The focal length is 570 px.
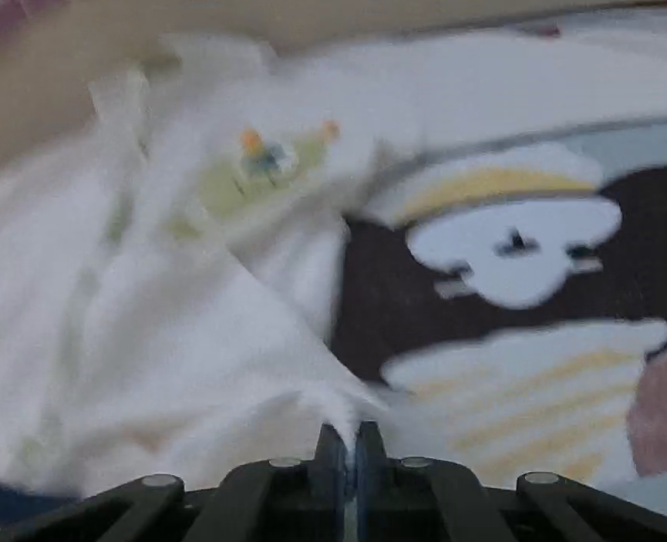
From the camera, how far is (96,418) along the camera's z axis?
28.9 cm

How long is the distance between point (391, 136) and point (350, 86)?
0.104 metres

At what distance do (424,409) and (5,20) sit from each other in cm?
63.9

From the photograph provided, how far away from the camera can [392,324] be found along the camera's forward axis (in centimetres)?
29.1

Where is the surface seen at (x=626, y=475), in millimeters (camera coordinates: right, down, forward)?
(115, 79, 195)

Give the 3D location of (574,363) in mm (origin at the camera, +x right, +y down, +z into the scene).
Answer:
(109, 41, 241)

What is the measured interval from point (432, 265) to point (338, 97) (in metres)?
0.228

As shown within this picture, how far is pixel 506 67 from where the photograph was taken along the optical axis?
439mm

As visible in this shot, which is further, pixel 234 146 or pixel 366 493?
pixel 234 146

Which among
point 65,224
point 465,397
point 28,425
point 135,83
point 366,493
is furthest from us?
point 135,83

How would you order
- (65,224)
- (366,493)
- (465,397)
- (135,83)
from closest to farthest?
(366,493) → (465,397) → (65,224) → (135,83)

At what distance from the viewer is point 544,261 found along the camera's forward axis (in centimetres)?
29.0

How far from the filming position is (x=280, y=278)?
0.334 m

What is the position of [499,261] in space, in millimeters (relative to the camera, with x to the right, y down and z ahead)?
(89, -6, 301)

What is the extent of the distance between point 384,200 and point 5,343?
0.956 feet

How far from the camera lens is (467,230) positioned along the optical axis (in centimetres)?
32.6

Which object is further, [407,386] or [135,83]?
[135,83]

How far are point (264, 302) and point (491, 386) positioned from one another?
131 millimetres

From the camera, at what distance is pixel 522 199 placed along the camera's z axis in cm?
33.2

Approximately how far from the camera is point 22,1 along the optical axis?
54.1cm

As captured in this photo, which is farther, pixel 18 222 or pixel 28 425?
pixel 18 222

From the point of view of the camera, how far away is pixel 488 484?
21.2 cm

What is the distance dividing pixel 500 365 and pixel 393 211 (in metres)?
0.136
